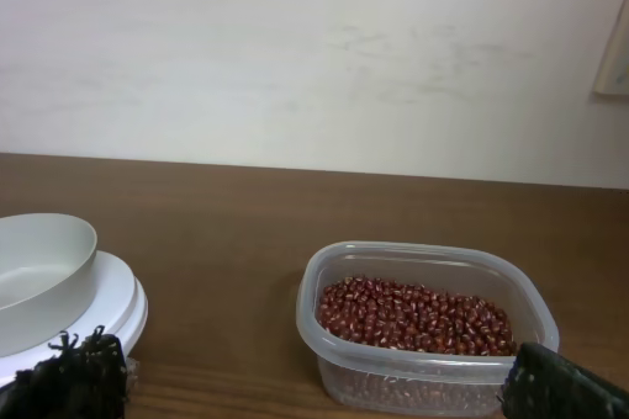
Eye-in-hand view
The forward distance from the fingertips along the gripper's pointing direction to the bowl at (11, 263) is 19.6 cm.
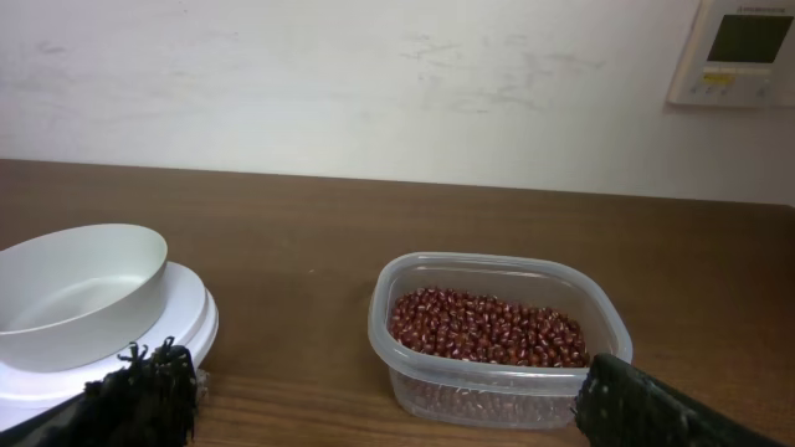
The forward distance from the fingertips along the gripper's pointing direction to the bowl at (81, 298) is 18.1 cm.
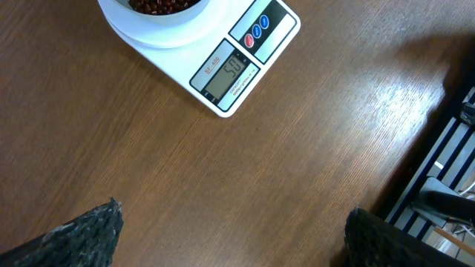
The forward distance from the fingertips along the gripper's pointing direction to the bowl at (182, 17) is 18.7 cm.
